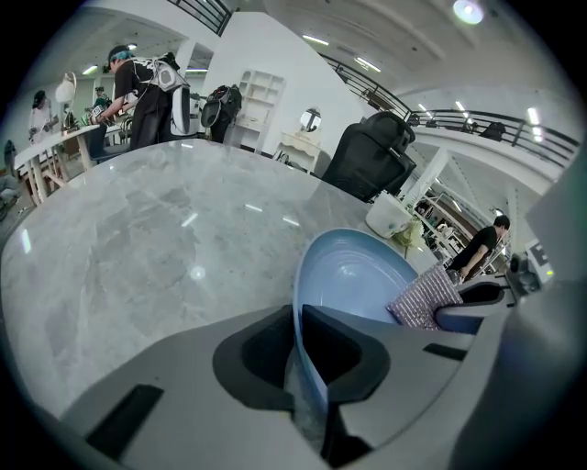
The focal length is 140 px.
The surface at (392, 204) and the surface at (240, 127) sit about 353.5 cm from each other.
The surface at (170, 249) and the surface at (252, 212) sit about 12.0 cm from each other.
The surface at (348, 154) and the surface at (268, 124) sit about 298.7 cm from each other.
The distance between the lens and the surface at (252, 212) is 20.1 cm.
Of the surface at (238, 219) and the surface at (348, 154), the shallower in depth is the surface at (238, 219).
Checking the surface at (240, 127) against the surface at (392, 204), the farther from the camera turns out to be the surface at (240, 127).
In this photo, of the surface at (268, 124) and the surface at (170, 249), the more distant one is the surface at (268, 124).
